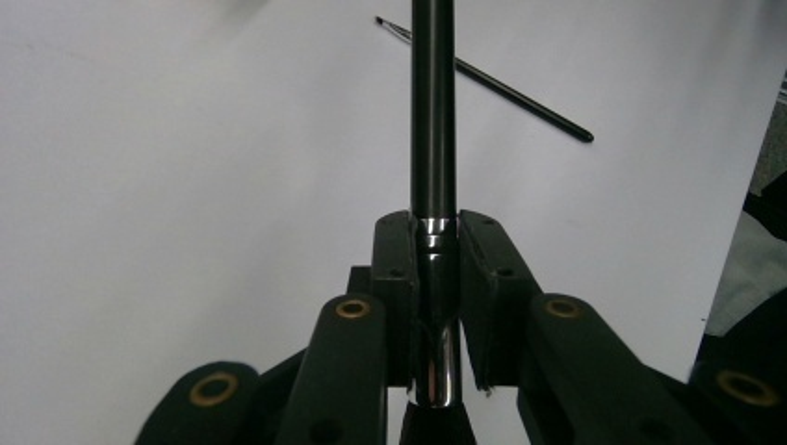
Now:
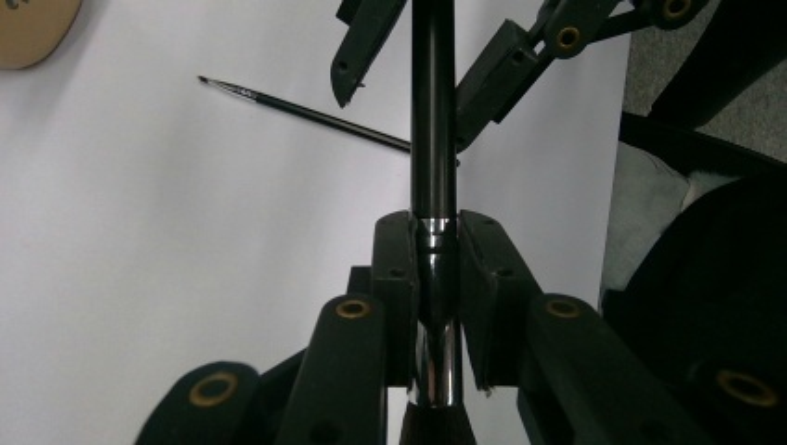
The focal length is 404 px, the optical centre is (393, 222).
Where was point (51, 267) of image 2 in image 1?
[211, 134]
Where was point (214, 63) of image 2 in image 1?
[391, 6]
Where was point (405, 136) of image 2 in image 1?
[549, 106]
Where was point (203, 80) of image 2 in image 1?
[378, 21]
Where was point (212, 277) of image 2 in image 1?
[345, 177]
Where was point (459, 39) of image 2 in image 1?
[616, 40]
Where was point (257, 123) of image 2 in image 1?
hidden
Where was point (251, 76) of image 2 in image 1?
hidden
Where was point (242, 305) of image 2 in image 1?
[365, 207]
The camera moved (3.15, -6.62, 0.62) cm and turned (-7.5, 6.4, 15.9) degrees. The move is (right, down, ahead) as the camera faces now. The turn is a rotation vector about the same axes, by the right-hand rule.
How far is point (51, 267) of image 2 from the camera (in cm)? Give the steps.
Same point in image 1: (211, 134)
Lens distortion: small
Corrected for the turn = (211, 134) rotated by (7.5, -6.4, -15.9) degrees = (120, 136)
Shift in y = 136 − 267 = -131 px
Pixels from centre = 136 − 222 = -86 px
Depth = (focal length × move down − pixels from centre × move ahead) / shift = (404 × (-6.62) − (-86) × 0.62) / (-131) = (-2674.48 − (-53.32)) / (-131) = -2621.16 / (-131) = 20.0 cm
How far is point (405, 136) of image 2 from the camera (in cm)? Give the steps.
Same point in image 1: (549, 106)
Lens distortion: small
Corrected for the turn = (549, 106) rotated by (7.5, -6.4, -15.9) degrees = (461, 18)
Shift in y = 18 − 136 = -118 px
Pixels from centre = 18 − 222 = -204 px
Depth = (focal length × move down − pixels from centre × move ahead) / shift = (404 × (-6.62) − (-204) × 0.62) / (-118) = (-2674.48 − (-126.48)) / (-118) = -2548 / (-118) = 21.6 cm
